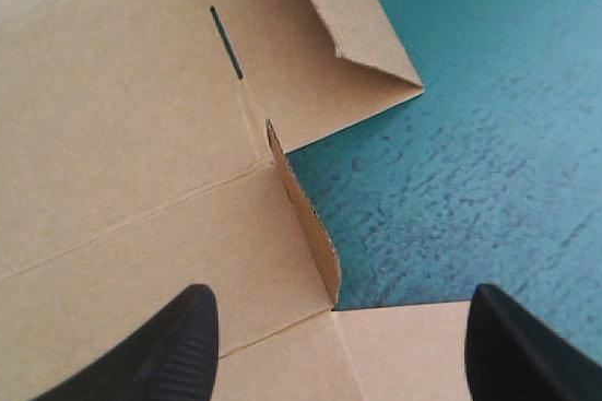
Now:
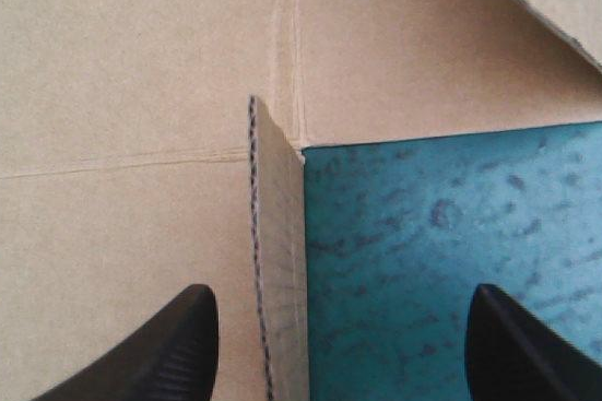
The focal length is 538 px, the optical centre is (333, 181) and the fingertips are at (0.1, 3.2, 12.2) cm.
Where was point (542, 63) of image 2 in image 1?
[376, 81]
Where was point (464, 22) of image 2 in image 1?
[334, 74]
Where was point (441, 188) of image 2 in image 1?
[353, 153]
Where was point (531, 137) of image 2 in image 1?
[385, 115]
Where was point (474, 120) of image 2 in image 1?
[356, 116]
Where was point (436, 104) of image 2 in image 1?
[336, 114]
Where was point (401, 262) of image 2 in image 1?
[346, 194]
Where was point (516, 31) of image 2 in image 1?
[357, 71]
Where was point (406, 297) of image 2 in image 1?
[354, 210]
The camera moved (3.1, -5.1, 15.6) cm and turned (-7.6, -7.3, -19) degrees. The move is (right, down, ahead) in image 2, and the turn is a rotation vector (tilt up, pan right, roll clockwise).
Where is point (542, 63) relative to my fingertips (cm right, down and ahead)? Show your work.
Match in image 1: (376, 81)
Lens distortion: small
Corrected for the turn = (376, 81) rotated by (7.6, 7.3, 19) degrees = (492, 35)
Shift in x = 492 - 542 = -50 px
Pixels from centre = 492 - 333 = 159 px
Depth = (focal length × move right - pixels from centre × move ahead) / shift = (538 × 3.1 - 159 × 15.6) / (-50) = (1667.8 - 2480.4) / (-50) = -812.6 / (-50) = 16.3 cm
Right of the camera = (x - centre x) × depth / focal length = (542 - 333) × 16.3 / 538 = 6.3 cm
Down from the camera = (y - centre y) × depth / focal length = (63 - 181) × 16.3 / 538 = -3.6 cm
Offset = (right, down, depth) - fingertips = (6.3, -3.6, 16.3) - (0.1, 3.2, 12.2) = (6.2, -6.8, 4.1) cm
Between the fingers? no
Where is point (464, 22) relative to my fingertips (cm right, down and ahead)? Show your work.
Match in image 1: (334, 74)
Lens distortion: small, but the shift is too small to rely on once the turn is undone
Depth ≈ 17.8 cm
Right of the camera = (x - centre x) × depth / focal length = (464 - 333) × 17.8 / 538 = 4.3 cm
Down from the camera = (y - centre y) × depth / focal length = (22 - 181) × 17.8 / 538 = -5.3 cm
Offset = (right, down, depth) - fingertips = (4.3, -5.3, 17.8) - (0.1, 3.2, 12.2) = (4.2, -8.5, 5.6) cm
Between the fingers? no
